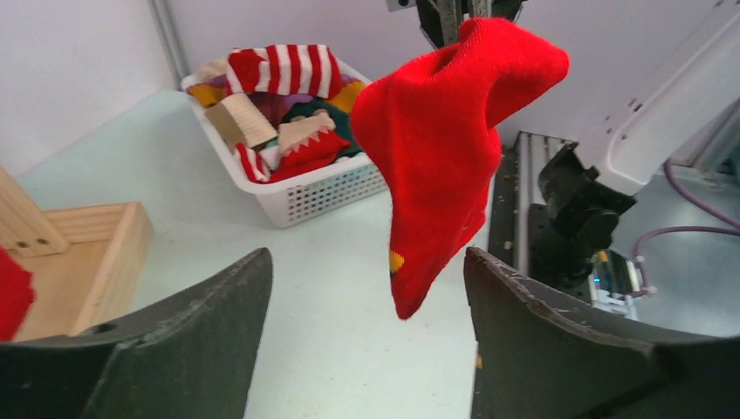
- How far should you strafe to line up with the white basket seen at (x=301, y=196)?
A) right by 3 inches
B) left by 3 inches
- B
- Should the end effector go left or right so it's aligned with the red sock seen at (x=428, y=113)?
A) left
B) right
- B
- How far must the end effector move forward until its tips are level with the red-and-white striped sock seen at (x=284, y=70)?
A) 10 inches
B) 16 inches
C) 5 inches
D) 7 inches
- B
- Need to know: does aligning with the red-and-white striped sock seen at (x=284, y=70) require a leftward move of the jaws?
A) Yes
B) No
- A
- Teleop check — nudging the hand 5 inches forward, would it still be short of the white basket seen at (x=301, y=196)?
A) No
B) Yes
- B
